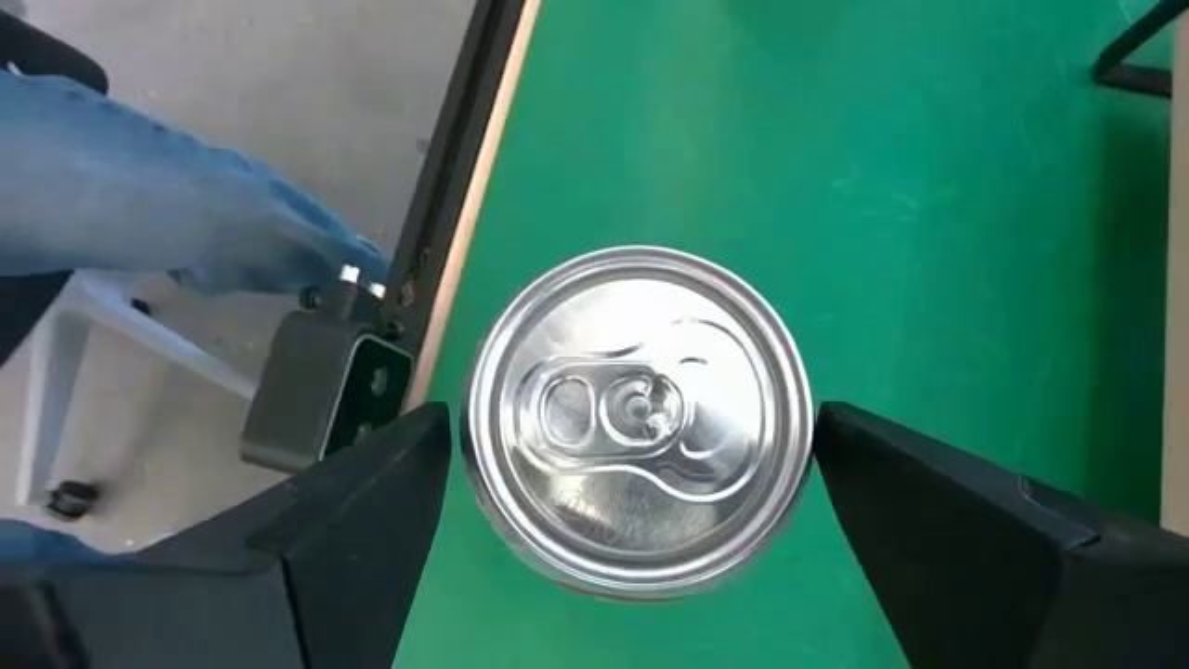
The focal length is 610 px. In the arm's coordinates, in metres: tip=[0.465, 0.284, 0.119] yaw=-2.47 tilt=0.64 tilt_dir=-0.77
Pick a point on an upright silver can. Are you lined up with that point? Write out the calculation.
Upright silver can: pixel (638, 422)
Where the gripper would land if lowered straight down: (651, 438)
Error right in the image: about -0.002 m
Error up in the image: about 0.001 m
Image right, in the arm's axes = (cos(yaw), sin(yaw)) = (cos(-2.47), sin(-2.47)) = (-0.783, -0.622)
Image up, in the arm's axes = (-sin(yaw), cos(yaw)) = (0.622, -0.783)
Move = error right * image right + error up * image up = -0.002 * (-0.783, -0.622) + 0.001 * (0.622, -0.783) = (0.002, 0.000) m
Goal = tip + move = (0.465, 0.284) + (0.002, 0.000) = (0.467, 0.284) m
Distance to move = sqrt(0.002^2 + 0.000^2) = 0.002 m
Lined up (within 0.02 m)? 0.002 < 0.02, so yes
